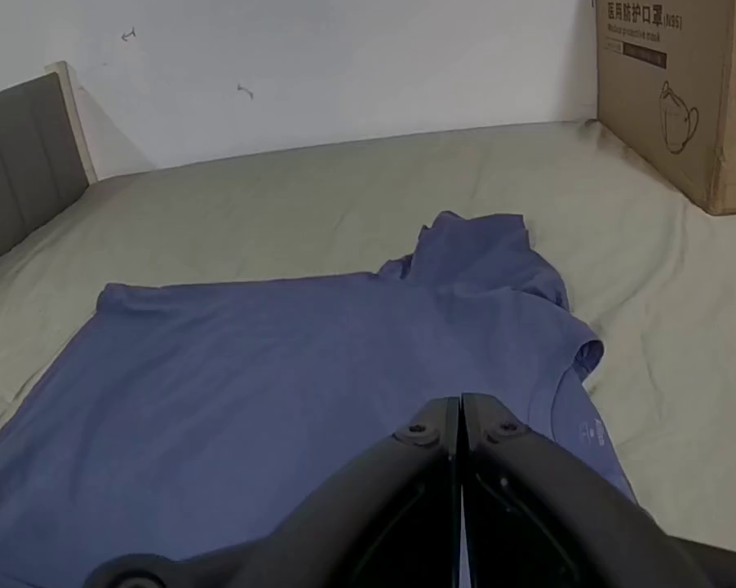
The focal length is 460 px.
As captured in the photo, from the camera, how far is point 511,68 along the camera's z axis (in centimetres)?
101.1

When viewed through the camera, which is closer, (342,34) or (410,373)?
(410,373)

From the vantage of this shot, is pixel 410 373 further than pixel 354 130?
No

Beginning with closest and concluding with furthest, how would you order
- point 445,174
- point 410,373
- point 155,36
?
point 410,373, point 445,174, point 155,36

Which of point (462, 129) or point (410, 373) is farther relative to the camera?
point (462, 129)

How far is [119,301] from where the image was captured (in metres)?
0.642

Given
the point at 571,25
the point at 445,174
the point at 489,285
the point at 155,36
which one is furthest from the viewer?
the point at 155,36

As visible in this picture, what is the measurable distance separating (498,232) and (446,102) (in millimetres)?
638

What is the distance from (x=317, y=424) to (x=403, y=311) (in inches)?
6.61

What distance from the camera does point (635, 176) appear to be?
71.2cm

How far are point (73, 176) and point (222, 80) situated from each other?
55.3cm

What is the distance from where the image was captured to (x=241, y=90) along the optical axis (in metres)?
1.131

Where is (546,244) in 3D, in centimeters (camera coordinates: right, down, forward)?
(23.7, -6.3, 58.5)

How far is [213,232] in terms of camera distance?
79.8cm

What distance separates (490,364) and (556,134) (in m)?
0.771

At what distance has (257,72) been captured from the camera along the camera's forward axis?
1098mm

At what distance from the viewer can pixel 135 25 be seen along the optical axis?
1.056 metres

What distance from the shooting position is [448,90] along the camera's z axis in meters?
1.065

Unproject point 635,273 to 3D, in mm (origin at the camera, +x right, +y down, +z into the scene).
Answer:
(317, -15, 493)

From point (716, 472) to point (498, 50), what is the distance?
3.390 ft

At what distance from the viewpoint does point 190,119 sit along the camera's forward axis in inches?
47.02

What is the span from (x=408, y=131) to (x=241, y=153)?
0.472 metres

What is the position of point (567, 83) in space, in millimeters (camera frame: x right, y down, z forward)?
(497, -529, 1010)
